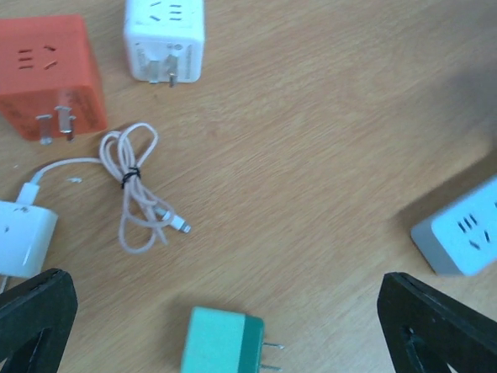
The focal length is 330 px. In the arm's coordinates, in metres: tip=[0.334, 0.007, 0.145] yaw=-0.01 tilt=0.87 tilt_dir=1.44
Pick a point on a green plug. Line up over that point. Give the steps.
Green plug: at (226, 354)
Where the gripper would land: (199, 303)
Error right in the image ≈ 0.015 m
Error up in the image ≈ -0.028 m
Image right, in the arm's axes = (cos(yaw), sin(yaw)) = (cos(-0.01), sin(-0.01)) = (1.000, -0.010)
Image up, in the arm's axes = (-sin(yaw), cos(yaw)) = (0.010, 1.000)
Move = error right × image right + error up × image up = 0.015 × (1.000, -0.010) + (-0.028) × (0.010, 1.000) = (0.015, -0.028) m
New position = tip + move = (0.334, 0.007) + (0.015, -0.028) = (0.349, -0.021) m
Distance to move = √(0.015² + (-0.028)²) = 0.032 m
Lined up before moving (within 0.02 m)? 0.032 ≥ 0.02, so no
